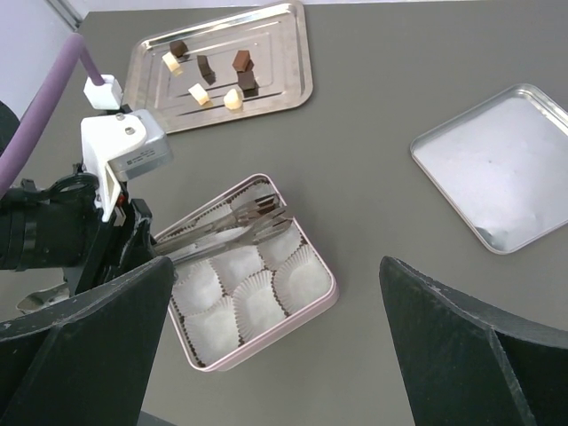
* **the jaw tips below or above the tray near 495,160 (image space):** below
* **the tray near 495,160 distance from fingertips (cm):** 41.4
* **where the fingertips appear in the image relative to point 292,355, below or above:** above
